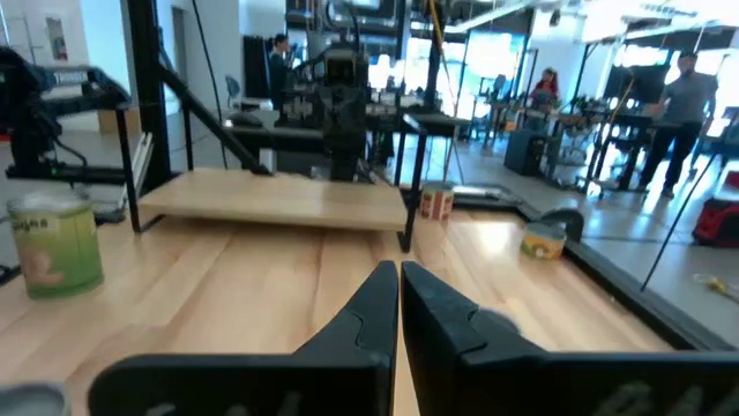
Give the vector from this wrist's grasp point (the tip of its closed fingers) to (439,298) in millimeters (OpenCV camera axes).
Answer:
(5, 0, -29)

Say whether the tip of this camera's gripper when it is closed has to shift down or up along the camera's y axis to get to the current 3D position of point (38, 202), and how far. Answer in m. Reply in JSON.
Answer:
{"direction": "up", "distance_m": 0.027}

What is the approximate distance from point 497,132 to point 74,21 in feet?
15.585

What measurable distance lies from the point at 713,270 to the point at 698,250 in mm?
443

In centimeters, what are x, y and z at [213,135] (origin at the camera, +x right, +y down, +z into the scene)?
(-30.0, -14.8, 74.0)

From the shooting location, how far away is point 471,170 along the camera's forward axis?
16.478ft

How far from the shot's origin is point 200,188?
0.609m

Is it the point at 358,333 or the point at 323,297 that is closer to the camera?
the point at 358,333

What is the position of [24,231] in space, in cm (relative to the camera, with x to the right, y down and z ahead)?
(-32.4, 2.0, 35.5)

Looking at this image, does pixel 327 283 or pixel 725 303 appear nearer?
pixel 327 283

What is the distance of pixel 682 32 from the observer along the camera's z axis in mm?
3823

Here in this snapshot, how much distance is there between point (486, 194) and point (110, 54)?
403.4cm

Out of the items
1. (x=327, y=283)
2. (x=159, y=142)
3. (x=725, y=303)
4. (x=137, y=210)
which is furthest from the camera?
(x=725, y=303)

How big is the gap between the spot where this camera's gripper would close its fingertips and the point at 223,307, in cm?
34.2

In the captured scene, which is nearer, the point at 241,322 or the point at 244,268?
the point at 241,322

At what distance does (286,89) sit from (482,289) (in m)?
0.417

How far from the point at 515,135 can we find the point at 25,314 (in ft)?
17.771

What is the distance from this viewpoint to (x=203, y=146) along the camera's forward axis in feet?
2.582

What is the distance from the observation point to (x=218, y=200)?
0.568 m

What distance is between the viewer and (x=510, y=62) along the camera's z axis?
15.031 ft

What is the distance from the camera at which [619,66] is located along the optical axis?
3.934 meters

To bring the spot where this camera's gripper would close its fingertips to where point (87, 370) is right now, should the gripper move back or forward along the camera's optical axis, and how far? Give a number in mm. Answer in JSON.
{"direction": "forward", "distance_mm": 196}

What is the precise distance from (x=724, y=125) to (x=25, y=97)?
512.1 centimetres

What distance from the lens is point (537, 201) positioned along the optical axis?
394.8cm

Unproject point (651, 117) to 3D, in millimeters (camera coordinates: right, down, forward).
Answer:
(3000, -982, 3908)

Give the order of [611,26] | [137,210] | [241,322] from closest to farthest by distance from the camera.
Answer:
[241,322], [137,210], [611,26]

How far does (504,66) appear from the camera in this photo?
15.136ft
